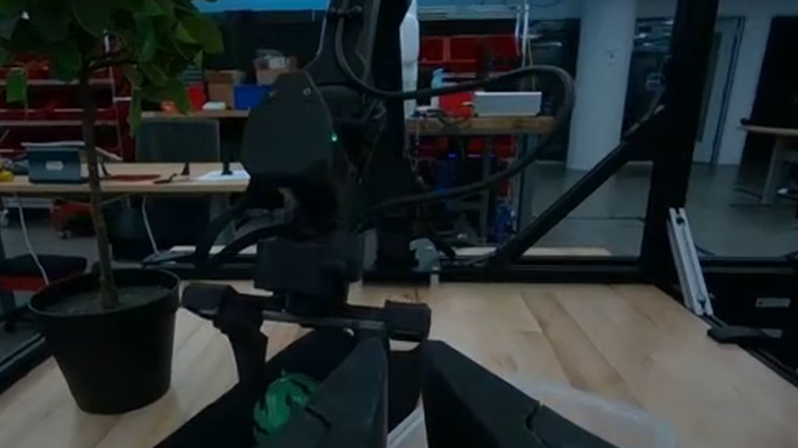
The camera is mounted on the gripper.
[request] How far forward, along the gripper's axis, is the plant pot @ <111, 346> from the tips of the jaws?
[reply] 293 millimeters
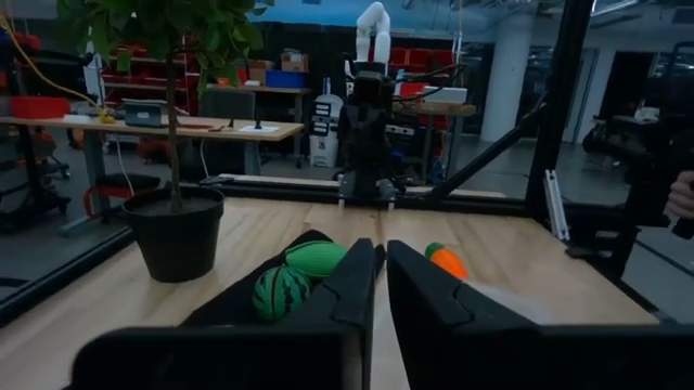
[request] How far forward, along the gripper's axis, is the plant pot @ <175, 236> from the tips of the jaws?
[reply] 292 millimeters
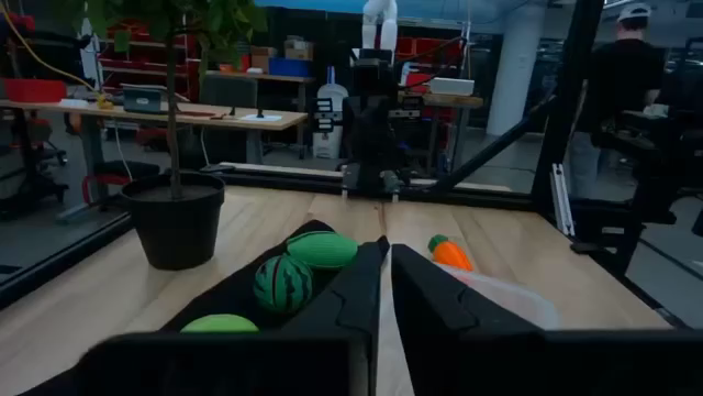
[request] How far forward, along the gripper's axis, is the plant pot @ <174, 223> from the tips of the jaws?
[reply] 296 millimeters
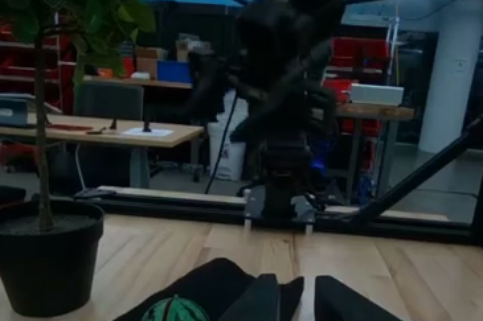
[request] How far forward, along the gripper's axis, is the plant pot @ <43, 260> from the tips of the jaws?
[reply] 293 millimeters
